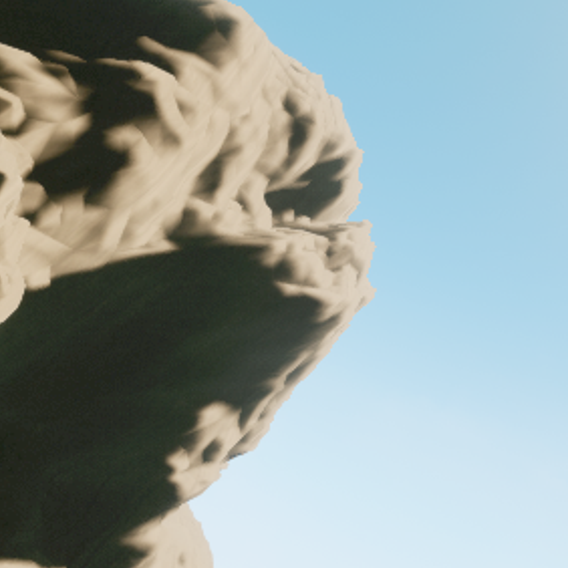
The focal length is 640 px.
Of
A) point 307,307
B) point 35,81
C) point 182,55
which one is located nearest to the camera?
point 35,81

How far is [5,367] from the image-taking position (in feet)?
104

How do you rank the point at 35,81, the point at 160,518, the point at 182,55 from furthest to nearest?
1. the point at 160,518
2. the point at 182,55
3. the point at 35,81

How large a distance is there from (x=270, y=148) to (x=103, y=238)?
1016cm

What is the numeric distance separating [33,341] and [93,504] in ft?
36.4

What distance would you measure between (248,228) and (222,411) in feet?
35.5

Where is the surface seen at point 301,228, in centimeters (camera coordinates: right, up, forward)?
(125, 355, 3883)

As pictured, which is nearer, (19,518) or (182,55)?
(182,55)

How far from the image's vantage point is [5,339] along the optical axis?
29.5 m

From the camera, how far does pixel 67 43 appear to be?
1021 inches

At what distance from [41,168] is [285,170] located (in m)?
14.6

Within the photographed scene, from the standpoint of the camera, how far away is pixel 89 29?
26.7 metres

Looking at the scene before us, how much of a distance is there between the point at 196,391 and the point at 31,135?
18.0 metres

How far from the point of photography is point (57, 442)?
3549 cm

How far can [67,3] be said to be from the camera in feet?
86.6

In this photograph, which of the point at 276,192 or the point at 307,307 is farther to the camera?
the point at 276,192

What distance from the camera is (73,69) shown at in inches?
984

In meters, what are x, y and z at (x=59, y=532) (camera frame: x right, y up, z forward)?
(-10.44, -11.81, 37.62)

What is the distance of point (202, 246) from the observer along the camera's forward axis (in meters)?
32.5

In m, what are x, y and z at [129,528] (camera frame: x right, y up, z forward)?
(-7.52, -12.51, 39.46)

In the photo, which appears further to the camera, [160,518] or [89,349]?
[160,518]

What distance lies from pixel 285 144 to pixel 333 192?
275 inches

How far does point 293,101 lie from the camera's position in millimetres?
34901
